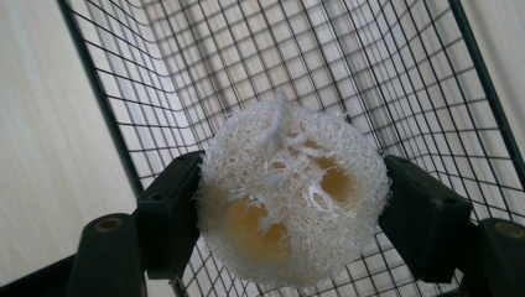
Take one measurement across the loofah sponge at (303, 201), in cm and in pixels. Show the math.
Physical size ≈ 5.1 cm
Opposite edges: (203, 163), (373, 228)
Size in pixels = √((373 - 203)² + (228 - 163)²) = 182 px
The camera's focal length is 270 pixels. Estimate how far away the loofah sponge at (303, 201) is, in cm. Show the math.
Depth = focal length · physical size / size in pixels = 270 · 5.1 / 182 = 7.6 cm
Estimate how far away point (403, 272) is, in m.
0.18
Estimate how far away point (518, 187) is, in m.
0.17
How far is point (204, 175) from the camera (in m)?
0.08
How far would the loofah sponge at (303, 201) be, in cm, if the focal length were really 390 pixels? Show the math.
Depth = focal length · physical size / size in pixels = 390 · 5.1 / 182 = 10.9 cm
